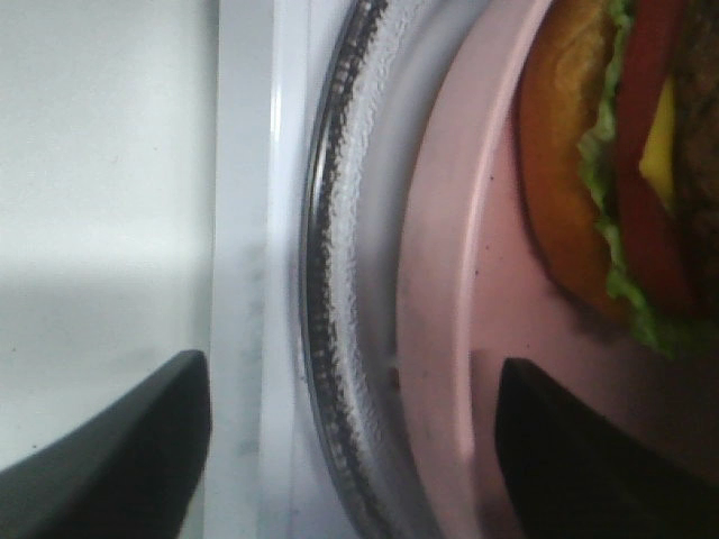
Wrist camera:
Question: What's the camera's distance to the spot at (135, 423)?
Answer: roughly 8.2 centimetres

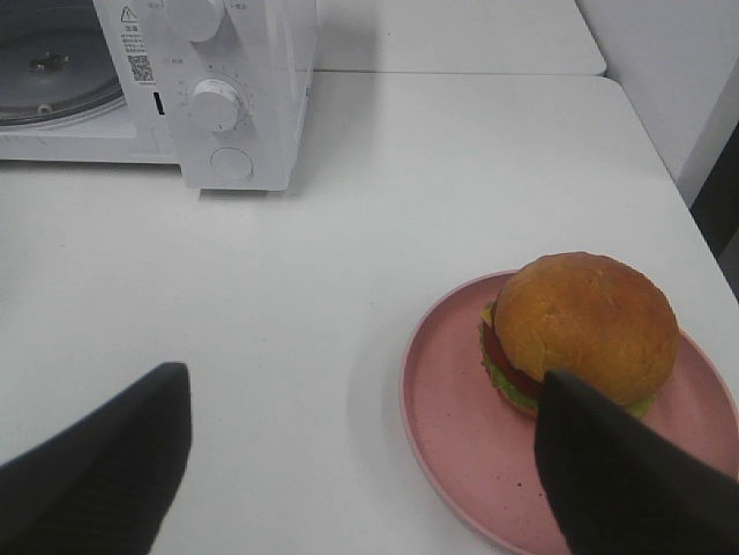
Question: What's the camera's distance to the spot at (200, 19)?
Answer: roughly 39.4 centimetres

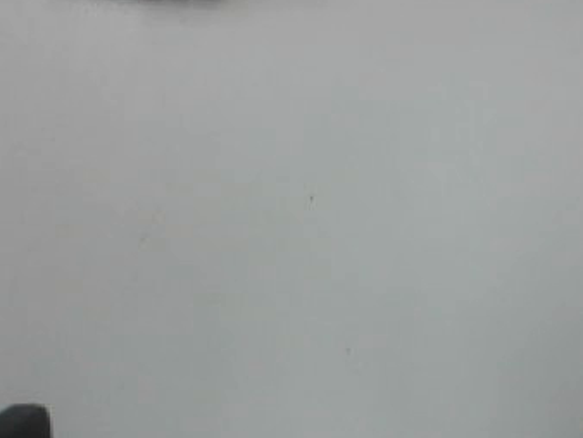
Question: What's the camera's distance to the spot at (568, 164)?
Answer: roughly 45.7 centimetres

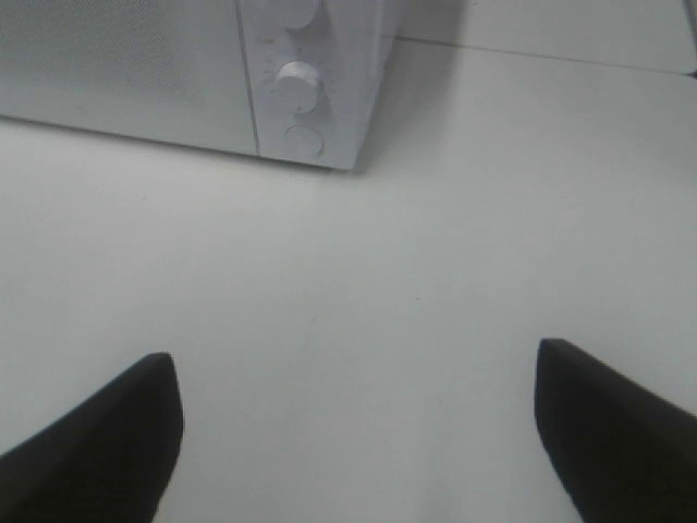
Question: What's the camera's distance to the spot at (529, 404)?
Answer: roughly 11.6 centimetres

